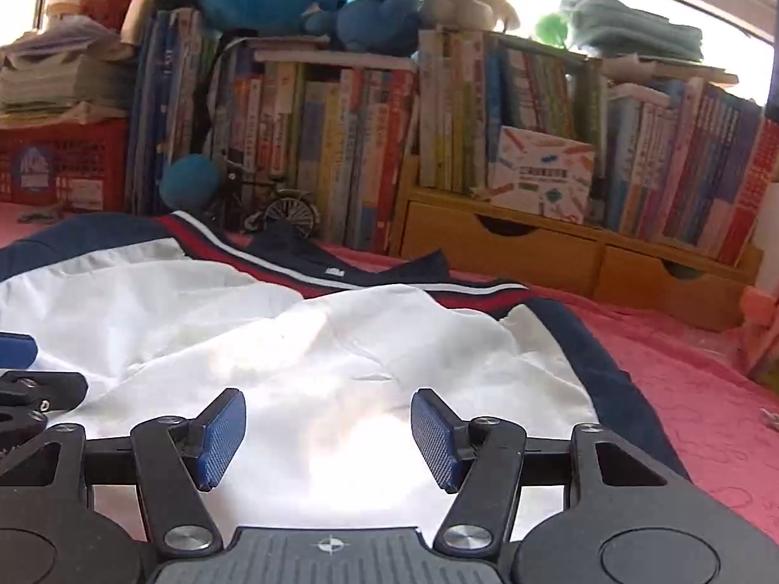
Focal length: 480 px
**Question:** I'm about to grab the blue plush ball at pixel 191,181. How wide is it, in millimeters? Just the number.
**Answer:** 77

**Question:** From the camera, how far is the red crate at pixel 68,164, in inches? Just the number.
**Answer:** 23.6

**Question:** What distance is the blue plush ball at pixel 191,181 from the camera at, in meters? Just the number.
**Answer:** 0.557

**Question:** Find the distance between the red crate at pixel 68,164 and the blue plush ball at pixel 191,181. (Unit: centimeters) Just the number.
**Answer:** 22.1

